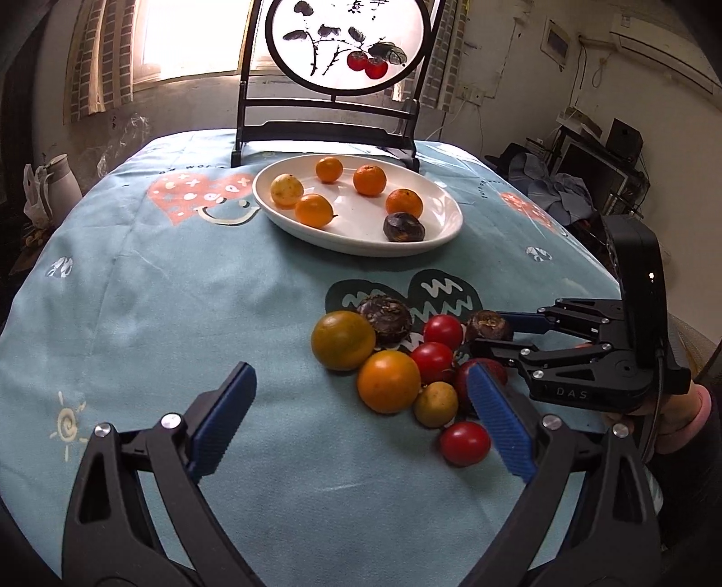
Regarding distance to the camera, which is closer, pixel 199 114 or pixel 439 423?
pixel 439 423

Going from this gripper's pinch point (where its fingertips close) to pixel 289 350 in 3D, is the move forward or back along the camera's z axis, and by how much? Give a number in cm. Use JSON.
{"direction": "forward", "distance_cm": 4.9}

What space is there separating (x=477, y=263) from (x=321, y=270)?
181 millimetres

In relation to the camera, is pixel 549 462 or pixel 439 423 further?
pixel 439 423

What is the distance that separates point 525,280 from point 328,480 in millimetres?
298

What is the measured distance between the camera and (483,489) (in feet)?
0.412

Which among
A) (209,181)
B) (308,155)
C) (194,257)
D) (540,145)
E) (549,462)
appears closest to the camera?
(549,462)

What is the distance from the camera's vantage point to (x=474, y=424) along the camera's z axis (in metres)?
0.139

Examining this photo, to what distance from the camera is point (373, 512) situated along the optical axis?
4.41 inches

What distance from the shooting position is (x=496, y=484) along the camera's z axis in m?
0.128

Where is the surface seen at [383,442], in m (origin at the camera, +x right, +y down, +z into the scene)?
(0.013, 0.092, 0.145)

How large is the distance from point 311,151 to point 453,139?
39.11 inches

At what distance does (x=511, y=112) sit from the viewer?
1.129 meters

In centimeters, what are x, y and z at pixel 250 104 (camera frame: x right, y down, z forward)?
(-19.8, -32.3, 38.8)

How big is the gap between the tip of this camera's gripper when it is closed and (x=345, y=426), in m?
0.052

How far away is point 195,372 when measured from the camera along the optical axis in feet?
0.488

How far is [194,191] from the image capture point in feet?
0.964

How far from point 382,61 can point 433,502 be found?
605 mm

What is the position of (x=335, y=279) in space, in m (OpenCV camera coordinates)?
(-0.022, -0.006, 0.237)

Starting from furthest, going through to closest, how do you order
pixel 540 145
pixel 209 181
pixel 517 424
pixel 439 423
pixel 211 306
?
pixel 540 145 → pixel 209 181 → pixel 211 306 → pixel 439 423 → pixel 517 424

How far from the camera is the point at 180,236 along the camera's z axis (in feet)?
0.756

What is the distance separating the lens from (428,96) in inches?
34.54

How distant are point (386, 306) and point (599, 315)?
0.181 m

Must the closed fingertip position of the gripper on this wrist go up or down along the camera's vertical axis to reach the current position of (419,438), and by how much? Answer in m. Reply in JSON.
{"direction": "down", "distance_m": 0.059}

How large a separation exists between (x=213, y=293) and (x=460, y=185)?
1.546 ft

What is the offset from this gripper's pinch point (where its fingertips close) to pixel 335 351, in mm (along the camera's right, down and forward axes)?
(-15, 3, 28)

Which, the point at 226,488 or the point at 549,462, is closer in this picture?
the point at 549,462
